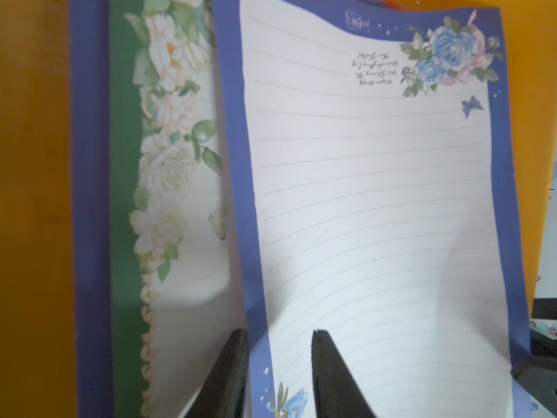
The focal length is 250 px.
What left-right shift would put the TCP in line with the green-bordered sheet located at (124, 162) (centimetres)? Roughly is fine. Left by 4 cm.
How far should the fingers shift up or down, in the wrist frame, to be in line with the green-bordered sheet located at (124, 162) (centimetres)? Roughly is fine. Up by 6 cm.
